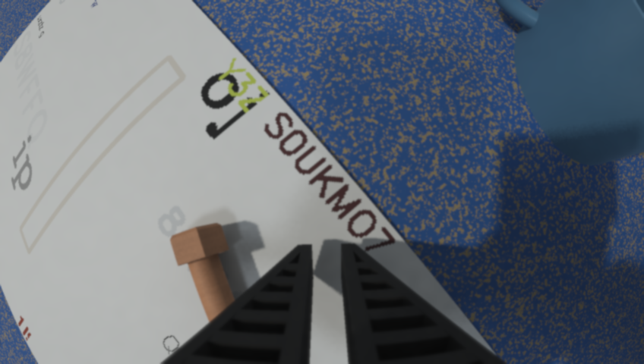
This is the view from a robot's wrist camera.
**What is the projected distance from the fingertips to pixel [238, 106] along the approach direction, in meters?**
about 0.029 meters

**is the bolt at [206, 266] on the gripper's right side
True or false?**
false

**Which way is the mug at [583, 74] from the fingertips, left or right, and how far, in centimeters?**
right by 9.6 centimeters

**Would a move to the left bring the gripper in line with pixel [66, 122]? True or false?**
true

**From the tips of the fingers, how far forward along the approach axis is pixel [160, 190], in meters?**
about 0.017 meters

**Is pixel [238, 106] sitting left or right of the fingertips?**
left

